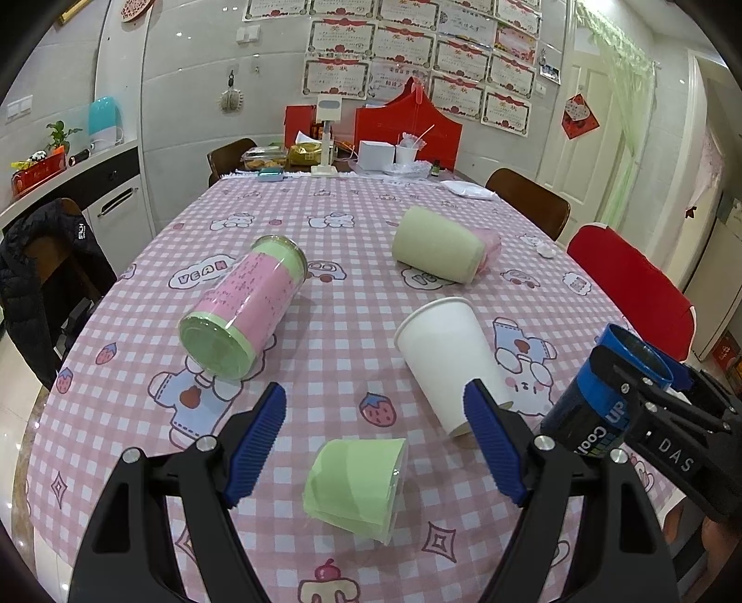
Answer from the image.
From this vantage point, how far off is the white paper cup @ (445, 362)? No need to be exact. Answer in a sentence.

Looking through the camera, the white paper cup @ (445, 362) is about 19 cm away.

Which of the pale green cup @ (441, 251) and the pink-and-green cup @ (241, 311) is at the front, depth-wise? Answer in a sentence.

Of the pale green cup @ (441, 251) and the pink-and-green cup @ (241, 311), the camera is closer to the pink-and-green cup.

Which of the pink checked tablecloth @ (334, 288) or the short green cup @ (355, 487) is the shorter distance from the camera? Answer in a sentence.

In this photo, of the pink checked tablecloth and the short green cup @ (355, 487), the one closer to the camera is the short green cup.

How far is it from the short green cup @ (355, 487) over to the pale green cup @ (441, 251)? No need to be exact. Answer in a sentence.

The distance from the short green cup @ (355, 487) to the pale green cup @ (441, 251) is 27 cm.

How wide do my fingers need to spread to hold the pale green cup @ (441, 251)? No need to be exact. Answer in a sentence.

The real width of the pale green cup @ (441, 251) is roughly 7 cm.

